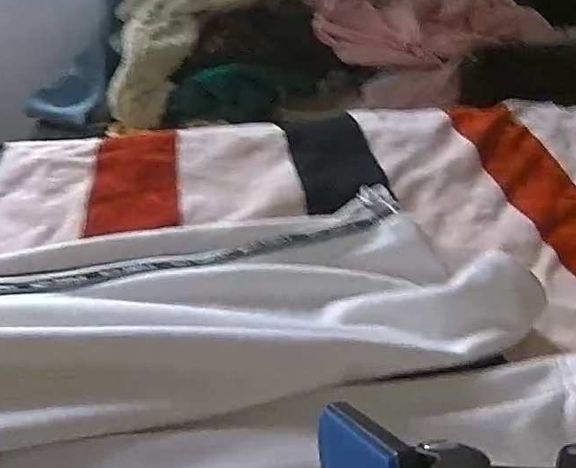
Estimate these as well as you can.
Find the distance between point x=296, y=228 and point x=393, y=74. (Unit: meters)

0.904m.

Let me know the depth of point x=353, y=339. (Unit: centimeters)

36.7cm.

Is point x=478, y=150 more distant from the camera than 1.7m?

No.

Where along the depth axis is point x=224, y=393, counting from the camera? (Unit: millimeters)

356mm.

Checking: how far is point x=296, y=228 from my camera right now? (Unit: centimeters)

54.7cm.

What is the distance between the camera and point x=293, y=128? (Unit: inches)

29.6in.

